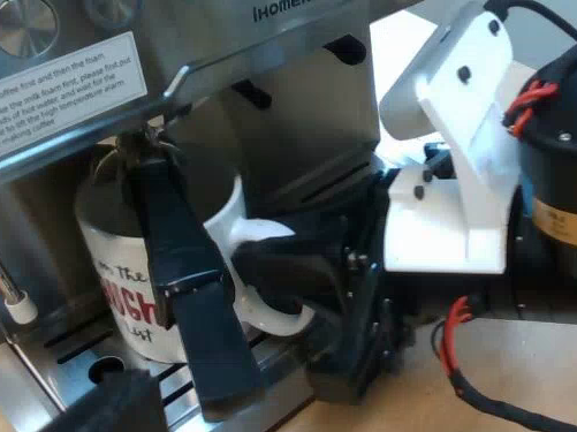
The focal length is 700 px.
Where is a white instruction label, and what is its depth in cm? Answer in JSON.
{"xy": [33, 104], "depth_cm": 22.5}
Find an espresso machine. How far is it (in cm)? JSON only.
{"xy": [245, 58], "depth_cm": 27.6}
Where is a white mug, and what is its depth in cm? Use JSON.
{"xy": [118, 254], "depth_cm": 32.9}
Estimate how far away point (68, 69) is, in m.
0.227
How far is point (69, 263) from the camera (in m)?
0.389
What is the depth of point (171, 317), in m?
0.242
